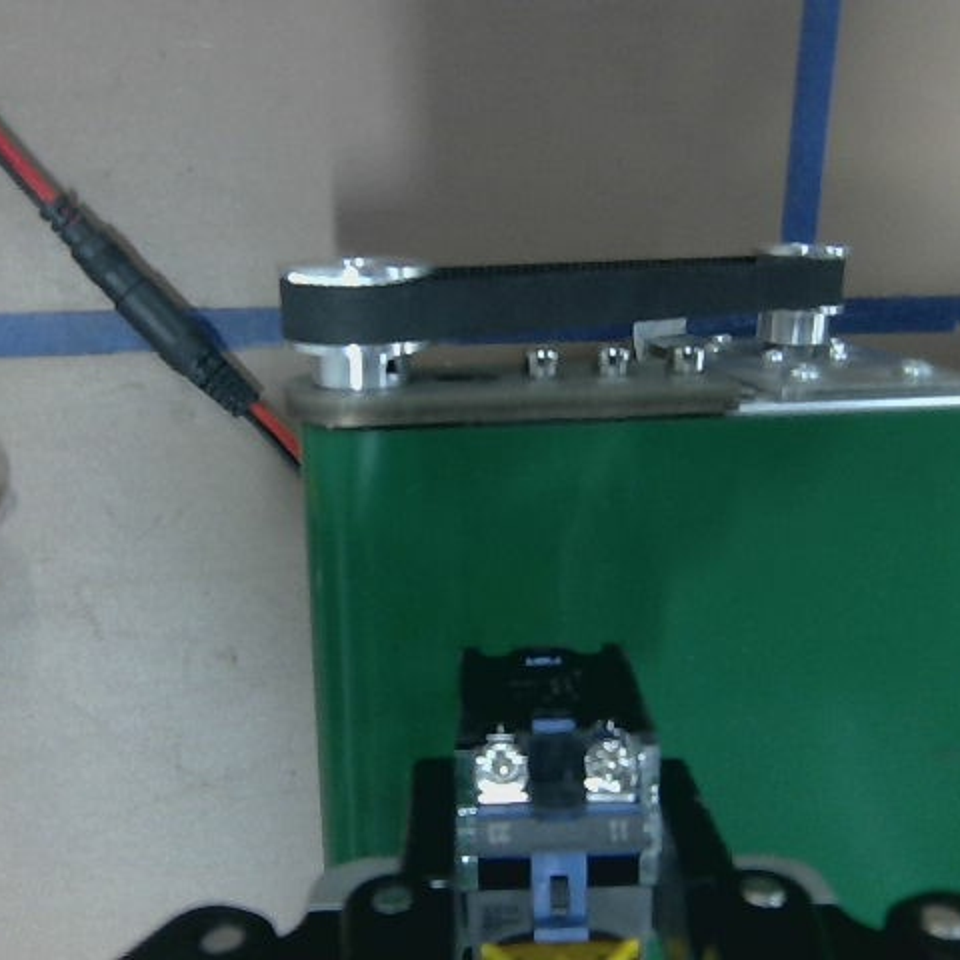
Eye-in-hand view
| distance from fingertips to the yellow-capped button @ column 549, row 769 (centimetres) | 3.1 |
